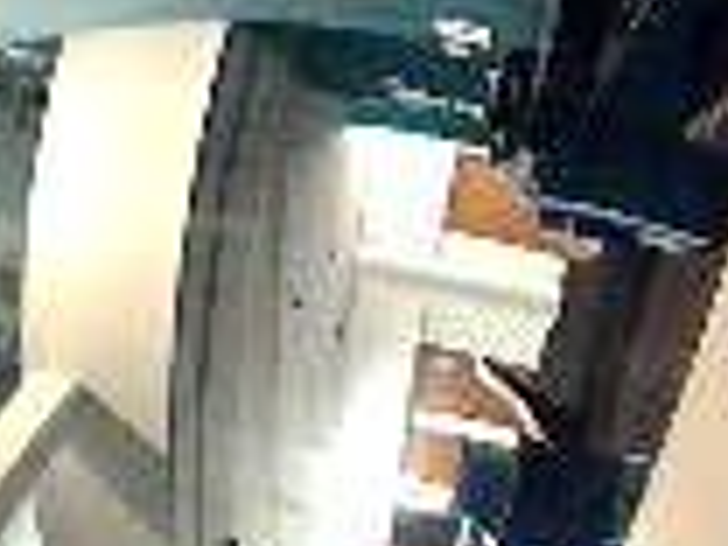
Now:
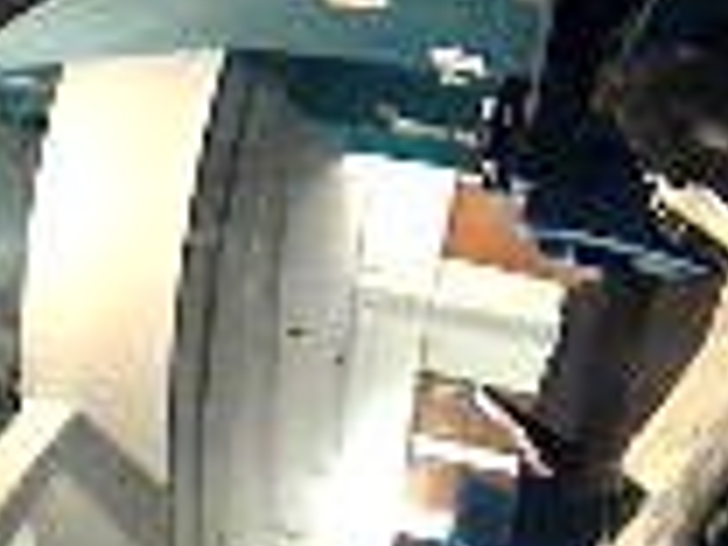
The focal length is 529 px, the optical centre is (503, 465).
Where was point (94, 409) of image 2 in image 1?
[94, 381]
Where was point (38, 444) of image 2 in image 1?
[39, 417]
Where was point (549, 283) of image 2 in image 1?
[549, 256]
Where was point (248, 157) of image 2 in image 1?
[250, 129]
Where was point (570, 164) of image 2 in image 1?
[576, 137]
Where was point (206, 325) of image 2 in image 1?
[207, 297]
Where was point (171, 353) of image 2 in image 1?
[172, 325]
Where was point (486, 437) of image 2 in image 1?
[483, 409]
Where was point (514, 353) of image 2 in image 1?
[513, 326]
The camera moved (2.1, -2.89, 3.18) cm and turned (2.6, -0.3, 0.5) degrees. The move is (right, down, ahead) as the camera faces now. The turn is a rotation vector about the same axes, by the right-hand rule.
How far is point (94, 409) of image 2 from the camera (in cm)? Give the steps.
Match in image 1: (94, 381)
Lens distortion: too large to triangulate
Depth ≈ 330.4 cm
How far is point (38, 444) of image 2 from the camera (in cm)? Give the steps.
Match in image 1: (39, 417)
Lens distortion: too large to triangulate
Depth ≈ 299.4 cm
